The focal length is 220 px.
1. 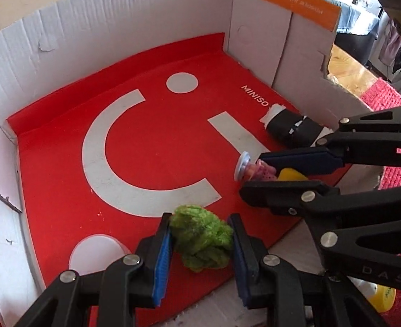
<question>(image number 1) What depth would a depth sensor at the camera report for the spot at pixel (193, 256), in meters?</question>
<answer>About 0.098 m.</answer>
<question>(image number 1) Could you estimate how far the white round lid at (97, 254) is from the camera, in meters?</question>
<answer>Close to 0.104 m.</answer>
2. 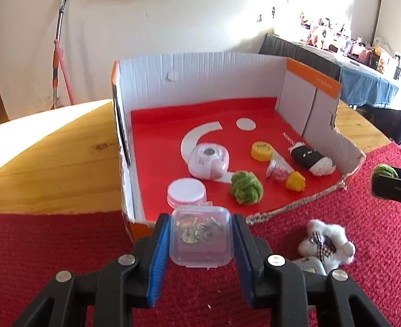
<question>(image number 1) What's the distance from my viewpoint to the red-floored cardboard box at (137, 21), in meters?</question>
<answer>0.168 m or so.</answer>
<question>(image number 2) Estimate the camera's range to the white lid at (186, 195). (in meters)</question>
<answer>Roughly 0.209 m from the viewpoint.</answer>
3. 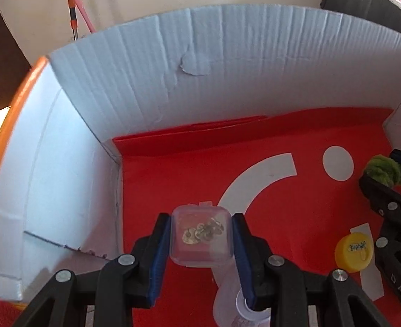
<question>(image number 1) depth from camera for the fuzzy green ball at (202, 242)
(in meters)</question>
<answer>0.096 m or so.</answer>
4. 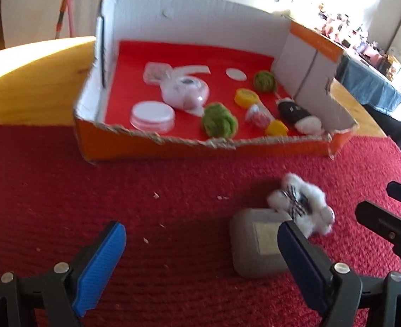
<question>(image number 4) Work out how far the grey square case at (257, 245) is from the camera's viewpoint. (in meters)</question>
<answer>Its depth is about 0.127 m.</answer>
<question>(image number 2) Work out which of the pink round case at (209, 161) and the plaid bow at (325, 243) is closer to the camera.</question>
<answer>The plaid bow is nearer the lens.</answer>
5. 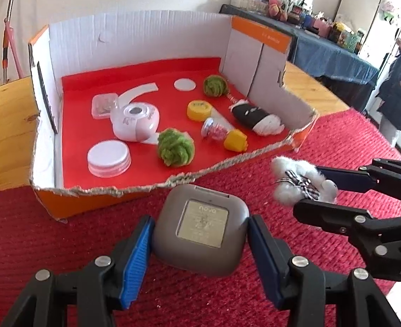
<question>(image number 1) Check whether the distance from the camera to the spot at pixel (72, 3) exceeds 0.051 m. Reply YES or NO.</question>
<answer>YES</answer>
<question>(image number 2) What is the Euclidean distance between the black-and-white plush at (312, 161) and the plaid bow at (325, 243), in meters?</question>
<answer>I get 0.109 m.</answer>
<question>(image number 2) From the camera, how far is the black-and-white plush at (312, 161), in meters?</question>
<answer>It's roughly 0.246 m from the lens.</answer>
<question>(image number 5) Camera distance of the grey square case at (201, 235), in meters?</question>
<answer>I'd estimate 0.104 m.</answer>
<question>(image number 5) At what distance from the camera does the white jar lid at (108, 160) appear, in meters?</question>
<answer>About 0.171 m.</answer>
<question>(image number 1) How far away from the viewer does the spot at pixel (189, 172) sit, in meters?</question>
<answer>That's 0.155 m.</answer>
